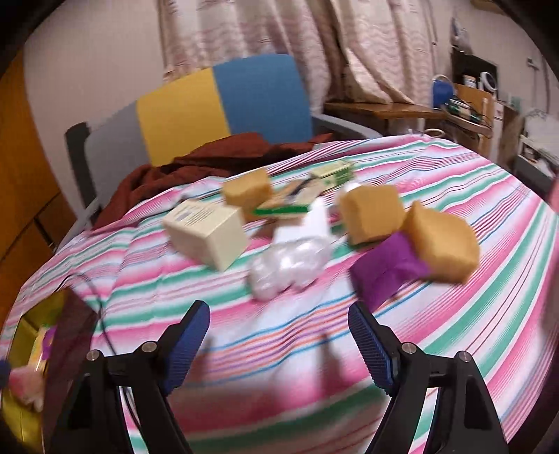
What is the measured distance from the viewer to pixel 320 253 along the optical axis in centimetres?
17.3

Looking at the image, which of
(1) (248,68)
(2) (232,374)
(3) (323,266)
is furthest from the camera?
(1) (248,68)

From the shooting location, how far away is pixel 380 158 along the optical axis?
1.193ft

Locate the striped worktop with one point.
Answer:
(489, 279)

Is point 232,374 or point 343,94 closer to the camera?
point 232,374

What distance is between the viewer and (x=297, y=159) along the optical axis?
1.219ft

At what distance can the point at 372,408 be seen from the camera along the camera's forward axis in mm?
99

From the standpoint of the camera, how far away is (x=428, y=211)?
0.155 meters

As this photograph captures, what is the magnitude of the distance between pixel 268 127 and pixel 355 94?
538 mm

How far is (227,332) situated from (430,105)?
1.814 m

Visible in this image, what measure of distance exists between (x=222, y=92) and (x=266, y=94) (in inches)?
7.52

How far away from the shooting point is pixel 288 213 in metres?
0.217

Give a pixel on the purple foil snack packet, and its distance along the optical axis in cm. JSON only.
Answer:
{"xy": [386, 272], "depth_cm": 14.4}

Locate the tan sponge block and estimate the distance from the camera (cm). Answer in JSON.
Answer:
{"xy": [445, 244], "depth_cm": 13.6}

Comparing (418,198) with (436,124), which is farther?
(436,124)

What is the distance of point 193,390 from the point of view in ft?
0.415

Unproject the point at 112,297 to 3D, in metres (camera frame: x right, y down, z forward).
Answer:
(-0.220, 0.070, 0.217)

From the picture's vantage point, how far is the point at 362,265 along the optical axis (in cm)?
16.9

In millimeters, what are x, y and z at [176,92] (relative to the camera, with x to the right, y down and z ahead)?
(-442, -660, 683)

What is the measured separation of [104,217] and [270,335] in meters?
0.608
